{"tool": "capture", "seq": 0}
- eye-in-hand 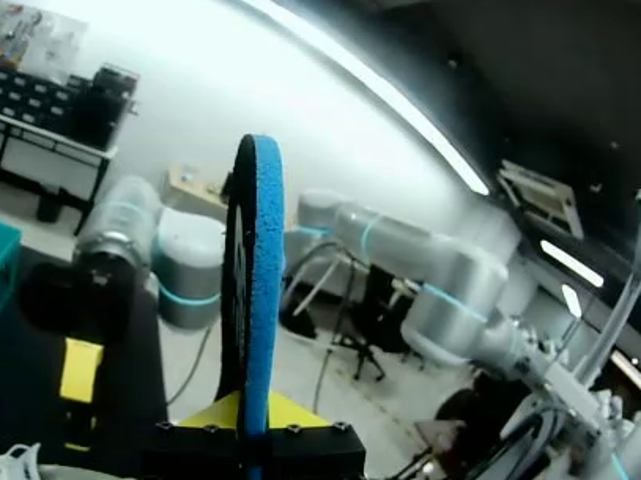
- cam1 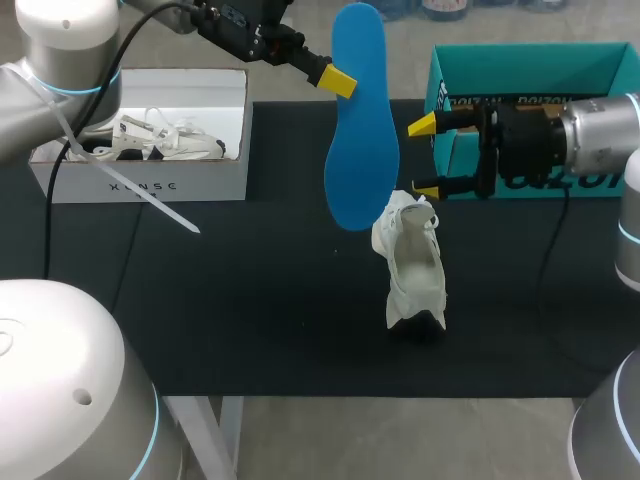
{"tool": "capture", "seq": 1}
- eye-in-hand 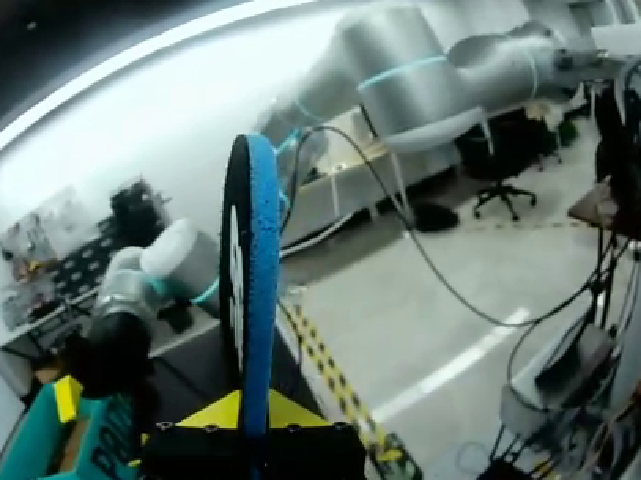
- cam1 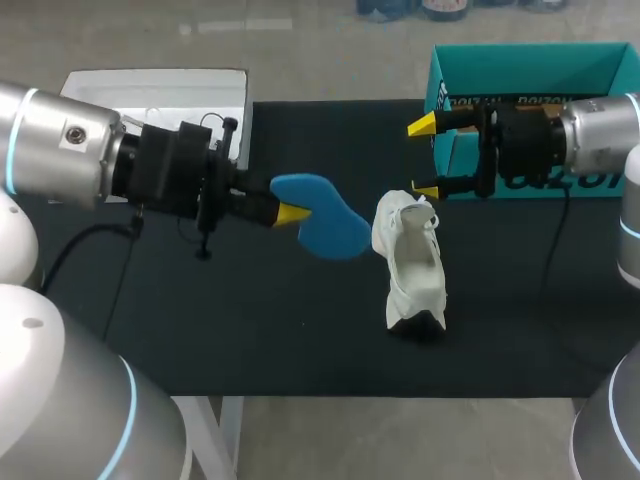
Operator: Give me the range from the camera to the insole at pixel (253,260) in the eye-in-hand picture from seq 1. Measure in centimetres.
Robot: 8 centimeters
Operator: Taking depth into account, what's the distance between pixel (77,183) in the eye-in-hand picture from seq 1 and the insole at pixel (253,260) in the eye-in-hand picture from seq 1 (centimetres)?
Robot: 342 centimeters
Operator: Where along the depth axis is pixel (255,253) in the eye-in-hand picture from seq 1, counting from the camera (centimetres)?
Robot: 8 centimeters
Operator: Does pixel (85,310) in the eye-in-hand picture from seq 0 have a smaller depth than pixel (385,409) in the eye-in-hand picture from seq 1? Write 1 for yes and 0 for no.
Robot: 1
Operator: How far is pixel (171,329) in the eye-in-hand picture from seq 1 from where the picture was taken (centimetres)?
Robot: 287 centimeters
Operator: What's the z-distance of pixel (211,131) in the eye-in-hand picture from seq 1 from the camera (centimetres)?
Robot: 291 centimeters
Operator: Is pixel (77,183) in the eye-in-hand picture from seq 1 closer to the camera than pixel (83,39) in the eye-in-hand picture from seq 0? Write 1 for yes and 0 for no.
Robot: 0
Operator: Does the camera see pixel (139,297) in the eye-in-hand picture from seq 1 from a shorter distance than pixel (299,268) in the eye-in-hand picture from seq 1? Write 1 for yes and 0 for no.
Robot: 1
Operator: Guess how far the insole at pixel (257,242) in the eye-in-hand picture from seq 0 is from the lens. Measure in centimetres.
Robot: 8 centimeters
